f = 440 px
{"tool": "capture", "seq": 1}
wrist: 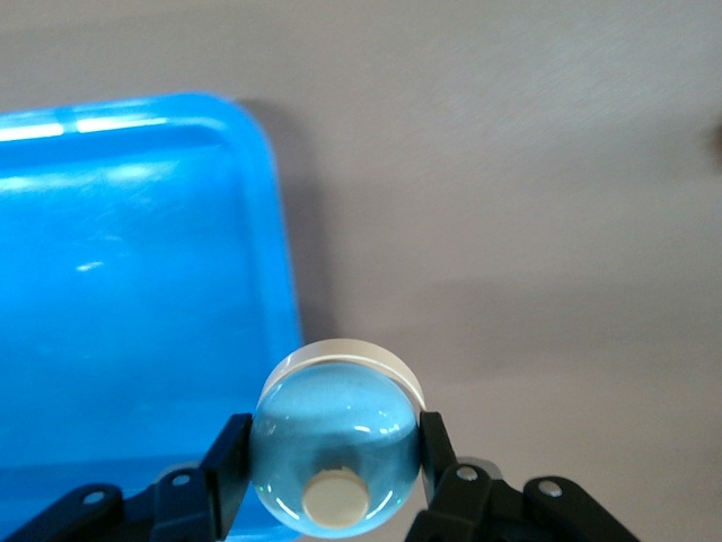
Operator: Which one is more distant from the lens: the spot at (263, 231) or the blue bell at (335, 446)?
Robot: spot at (263, 231)
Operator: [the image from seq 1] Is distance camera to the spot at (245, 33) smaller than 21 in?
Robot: Yes.
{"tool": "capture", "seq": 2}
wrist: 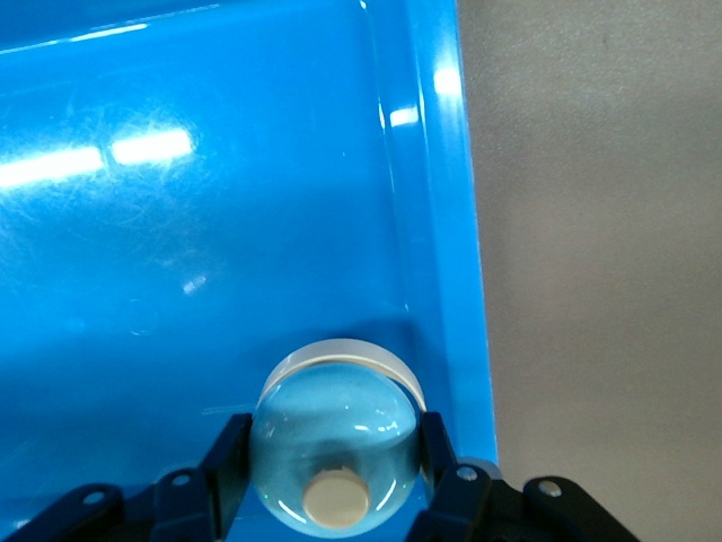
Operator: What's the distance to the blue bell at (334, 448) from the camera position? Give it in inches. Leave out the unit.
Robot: 5.1
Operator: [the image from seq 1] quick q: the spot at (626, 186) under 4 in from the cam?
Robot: No.
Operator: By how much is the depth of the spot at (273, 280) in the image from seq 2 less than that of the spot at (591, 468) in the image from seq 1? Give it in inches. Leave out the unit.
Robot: 4.3
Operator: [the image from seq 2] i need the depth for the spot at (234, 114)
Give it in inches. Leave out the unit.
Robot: 6.3
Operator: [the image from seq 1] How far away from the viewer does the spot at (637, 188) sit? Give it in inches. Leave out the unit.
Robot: 9.3
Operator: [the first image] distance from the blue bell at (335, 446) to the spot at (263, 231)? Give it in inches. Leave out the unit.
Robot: 4.7
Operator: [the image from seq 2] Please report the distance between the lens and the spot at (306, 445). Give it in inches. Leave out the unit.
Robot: 5.1
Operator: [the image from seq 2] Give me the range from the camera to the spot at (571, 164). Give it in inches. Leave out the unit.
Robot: 6.5
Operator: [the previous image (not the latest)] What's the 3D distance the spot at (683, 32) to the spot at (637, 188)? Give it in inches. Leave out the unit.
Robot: 3.0
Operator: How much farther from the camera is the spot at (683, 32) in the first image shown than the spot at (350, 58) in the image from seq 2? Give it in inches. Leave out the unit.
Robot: 2.5
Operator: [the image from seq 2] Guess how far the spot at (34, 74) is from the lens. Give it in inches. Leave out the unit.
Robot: 6.3
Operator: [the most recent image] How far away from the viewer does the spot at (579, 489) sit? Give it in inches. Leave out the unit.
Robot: 4.1
